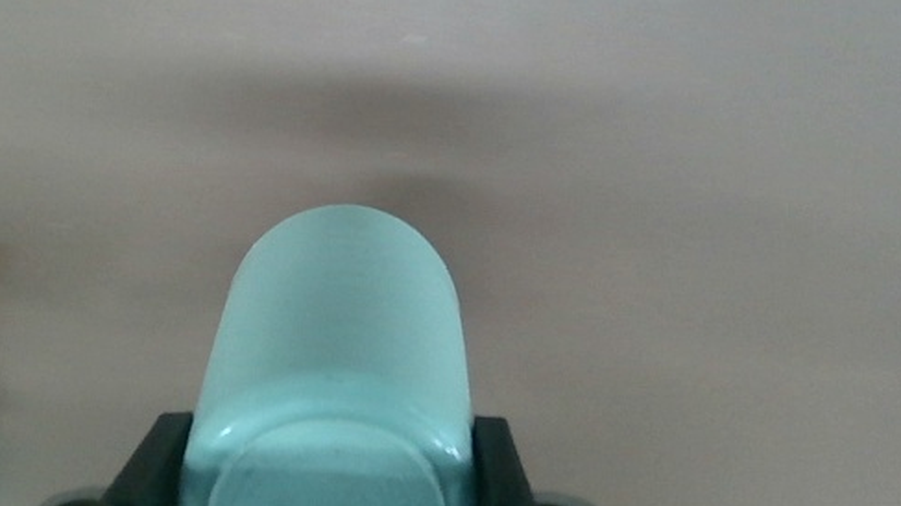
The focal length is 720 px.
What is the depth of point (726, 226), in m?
0.37
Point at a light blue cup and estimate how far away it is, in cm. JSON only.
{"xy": [329, 492], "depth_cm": 13.2}
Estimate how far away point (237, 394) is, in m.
0.14
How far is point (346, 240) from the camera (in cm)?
19.3
